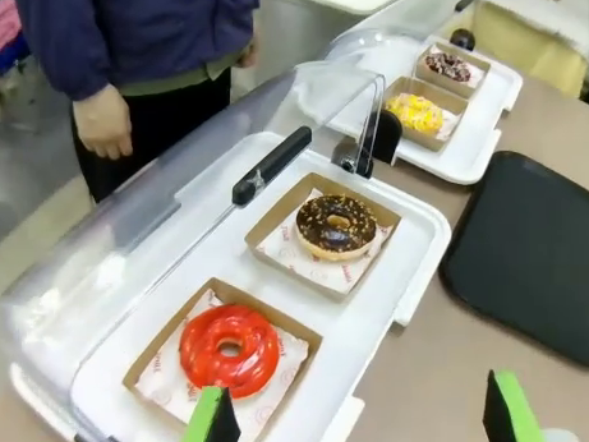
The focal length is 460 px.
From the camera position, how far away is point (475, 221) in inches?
23.41

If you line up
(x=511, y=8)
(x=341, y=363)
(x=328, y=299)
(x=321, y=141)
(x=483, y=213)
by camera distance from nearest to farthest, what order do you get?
(x=341, y=363), (x=328, y=299), (x=483, y=213), (x=321, y=141), (x=511, y=8)

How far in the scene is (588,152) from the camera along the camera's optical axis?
2.478 ft

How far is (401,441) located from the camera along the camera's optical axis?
0.389 m

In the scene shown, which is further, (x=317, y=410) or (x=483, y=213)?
(x=483, y=213)

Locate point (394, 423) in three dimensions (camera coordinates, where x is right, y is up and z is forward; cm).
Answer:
(9.3, -19.1, 40.1)

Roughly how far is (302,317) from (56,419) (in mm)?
265

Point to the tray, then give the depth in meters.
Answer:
[541, 253], 0.566 meters

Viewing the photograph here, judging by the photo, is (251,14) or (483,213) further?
(251,14)

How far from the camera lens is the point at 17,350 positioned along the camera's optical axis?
0.259 meters

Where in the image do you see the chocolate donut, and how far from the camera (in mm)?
(336, 225), 530 mm

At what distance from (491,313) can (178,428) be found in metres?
0.357

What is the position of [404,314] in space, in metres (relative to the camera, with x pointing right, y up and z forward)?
(0.112, -0.096, 0.458)

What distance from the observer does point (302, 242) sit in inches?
20.46

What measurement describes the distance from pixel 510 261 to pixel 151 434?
0.468 m

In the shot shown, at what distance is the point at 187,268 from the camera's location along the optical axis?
1.658ft

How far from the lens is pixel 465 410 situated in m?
0.412

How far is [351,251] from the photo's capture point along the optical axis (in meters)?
0.506

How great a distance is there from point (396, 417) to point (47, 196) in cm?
176.1
